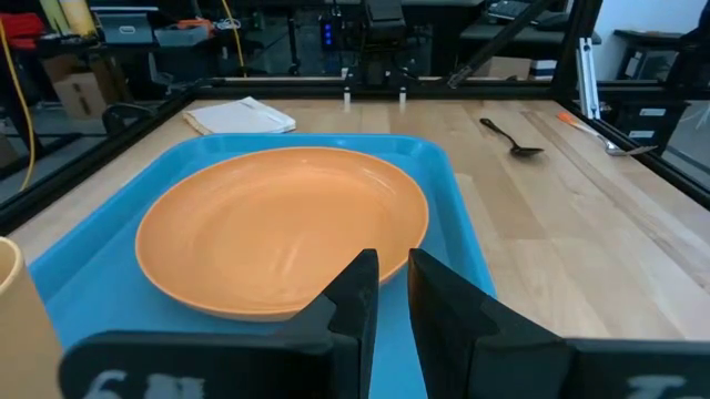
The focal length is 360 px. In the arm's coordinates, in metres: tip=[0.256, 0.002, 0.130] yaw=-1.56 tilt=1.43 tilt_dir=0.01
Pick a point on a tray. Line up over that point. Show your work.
Tray: at (100, 295)
Going straight down, the gripper lands: below the image
Gap right in the image ≈ -0.214 m
Gap up in the image ≈ 0.126 m
Image right, in the arm's axes = (cos(yaw), sin(yaw)) = (cos(-1.56), sin(-1.56)) = (0.011, -1.000)
Image up, in the arm's axes = (-sin(yaw), cos(yaw)) = (1.000, 0.011)
Move = gap right · image right + gap up · image up = -0.214 · (0.011, -1.000) + 0.126 · (1.000, 0.011) = (0.124, 0.215) m
New position = tip + move = (0.256, 0.002) + (0.124, 0.215) = (0.380, 0.217) m
Distance to move = √(0.124² + 0.215²) = 0.248 m
Lined up already (within 0.02 m)? 0.248 ≥ 0.02, so no
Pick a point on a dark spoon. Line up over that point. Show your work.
Dark spoon: at (518, 151)
Going straight down, the gripper lands: below the image
Gap right in the image ≈ 0.211 m
Gap up in the image ≈ 0.386 m
Image right, in the arm's axes = (cos(yaw), sin(yaw)) = (cos(-1.56), sin(-1.56)) = (0.011, -1.000)
Image up, in the arm's axes = (-sin(yaw), cos(yaw)) = (1.000, 0.011)
Move = gap right · image right + gap up · image up = 0.211 · (0.011, -1.000) + 0.386 · (1.000, 0.011) = (0.388, -0.207) m
New position = tip + move = (0.256, 0.002) + (0.388, -0.207) = (0.644, -0.205) m
Distance to move = √(0.388² + (-0.207)²) = 0.440 m
Lined up already (within 0.02 m)? 0.440 ≥ 0.02, so no
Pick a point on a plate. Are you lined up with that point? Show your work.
Plate: at (255, 231)
Going straight down, the gripper lands: below the image
Gap right in the image ≈ -0.110 m
Gap up in the image ≈ 0.208 m
Image right, in the arm's axes = (cos(yaw), sin(yaw)) = (cos(-1.56), sin(-1.56)) = (0.011, -1.000)
Image up, in the arm's axes = (-sin(yaw), cos(yaw)) = (1.000, 0.011)
Move = gap right · image right + gap up · image up = -0.110 · (0.011, -1.000) + 0.208 · (1.000, 0.011) = (0.207, 0.112) m
New position = tip + move = (0.256, 0.002) + (0.207, 0.112) = (0.463, 0.114) m
Distance to move = √(0.207² + 0.112²) = 0.235 m
Lined up (within 0.02 m)? 0.235 ≥ 0.02, so no
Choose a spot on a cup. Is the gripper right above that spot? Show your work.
Cup: at (30, 349)
Going straight down, the gripper lands: below the image
Gap right in the image ≈ -0.155 m
Gap up in the image ≈ 0.021 m
Image right, in the arm's axes = (cos(yaw), sin(yaw)) = (cos(-1.56), sin(-1.56)) = (0.011, -1.000)
Image up, in the arm's axes = (-sin(yaw), cos(yaw)) = (1.000, 0.011)
Move = gap right · image right + gap up · image up = -0.155 · (0.011, -1.000) + 0.021 · (1.000, 0.011) = (0.019, 0.155) m
New position = tip + move = (0.256, 0.002) + (0.019, 0.155) = (0.275, 0.157) m
Distance to move = √(0.019² + 0.155²) = 0.156 m
Lined up (within 0.02 m)? 0.156 ≥ 0.02, so no
